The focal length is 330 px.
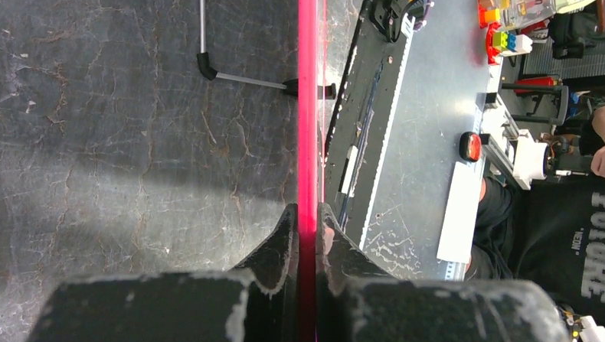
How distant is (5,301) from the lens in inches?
9.01

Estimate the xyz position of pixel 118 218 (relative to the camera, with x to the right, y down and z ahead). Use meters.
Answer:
(-0.149, 0.039, 0.272)

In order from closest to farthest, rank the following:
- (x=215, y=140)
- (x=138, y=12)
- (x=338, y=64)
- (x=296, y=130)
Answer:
(x=138, y=12) < (x=215, y=140) < (x=296, y=130) < (x=338, y=64)

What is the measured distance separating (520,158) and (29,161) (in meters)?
1.112

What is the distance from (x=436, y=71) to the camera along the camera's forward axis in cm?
63.5

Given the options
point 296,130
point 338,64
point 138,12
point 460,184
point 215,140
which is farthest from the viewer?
point 460,184

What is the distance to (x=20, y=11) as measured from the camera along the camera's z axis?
0.732 ft

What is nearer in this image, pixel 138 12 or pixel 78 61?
pixel 78 61

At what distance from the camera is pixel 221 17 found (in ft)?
1.054

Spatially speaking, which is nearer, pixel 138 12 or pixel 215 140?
pixel 138 12

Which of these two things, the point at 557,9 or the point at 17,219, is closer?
the point at 17,219

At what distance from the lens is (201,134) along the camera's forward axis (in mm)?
315

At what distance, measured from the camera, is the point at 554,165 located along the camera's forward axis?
37.61 inches

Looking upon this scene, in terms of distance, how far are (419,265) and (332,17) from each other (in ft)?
1.554

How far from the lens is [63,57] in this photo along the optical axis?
0.789 feet

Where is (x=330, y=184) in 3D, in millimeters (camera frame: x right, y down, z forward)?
(38, 19, 446)

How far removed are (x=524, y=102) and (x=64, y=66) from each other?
4784 mm

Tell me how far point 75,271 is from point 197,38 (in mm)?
219

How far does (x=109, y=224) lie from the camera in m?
0.268

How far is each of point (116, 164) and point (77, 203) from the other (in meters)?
0.040

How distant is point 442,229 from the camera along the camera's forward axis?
69.3 cm

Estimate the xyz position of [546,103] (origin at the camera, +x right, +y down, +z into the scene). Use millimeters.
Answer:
(3007, -831, 3947)

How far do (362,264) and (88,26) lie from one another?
10.81 inches
